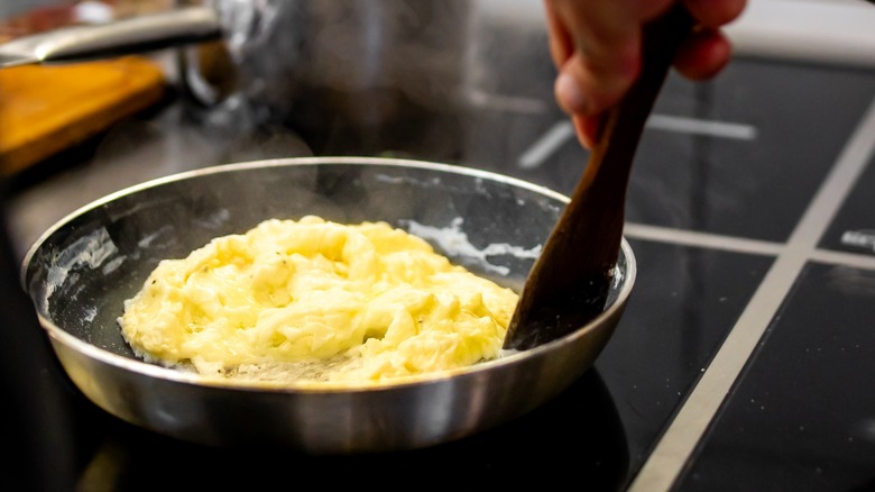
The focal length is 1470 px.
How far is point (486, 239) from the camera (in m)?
0.70
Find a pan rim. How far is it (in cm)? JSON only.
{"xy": [325, 385], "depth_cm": 49.9}
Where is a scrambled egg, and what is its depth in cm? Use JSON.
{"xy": [318, 307], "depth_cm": 58.8}
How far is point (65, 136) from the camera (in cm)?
86.0
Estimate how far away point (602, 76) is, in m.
0.49
